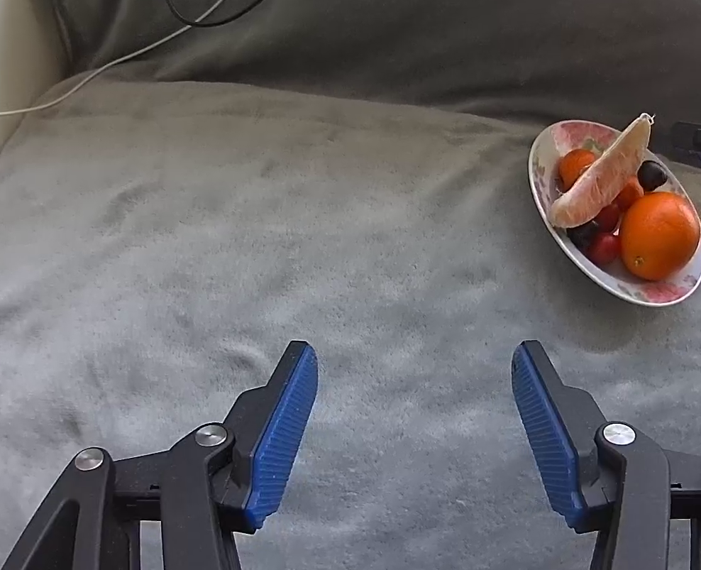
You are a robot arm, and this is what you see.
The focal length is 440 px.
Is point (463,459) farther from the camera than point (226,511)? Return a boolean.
true
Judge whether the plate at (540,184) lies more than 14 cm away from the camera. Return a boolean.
true
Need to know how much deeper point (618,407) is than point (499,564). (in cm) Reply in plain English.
Just about 5 cm.
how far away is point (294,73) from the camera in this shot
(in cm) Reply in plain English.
It's about 34 cm away.
